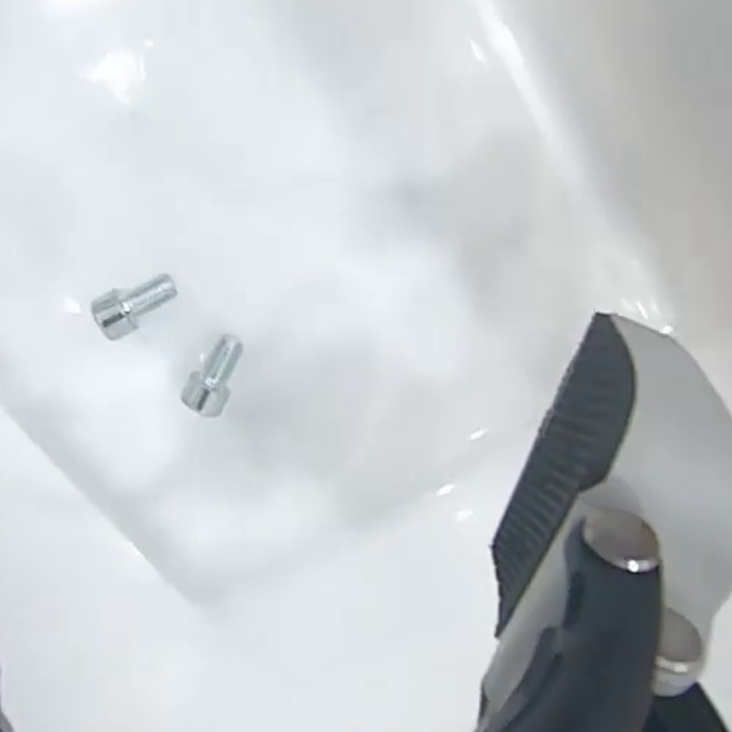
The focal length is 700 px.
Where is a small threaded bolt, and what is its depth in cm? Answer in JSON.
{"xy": [114, 312], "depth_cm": 19.8}
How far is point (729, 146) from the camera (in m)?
0.173
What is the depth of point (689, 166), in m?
0.176
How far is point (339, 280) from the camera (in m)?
0.193
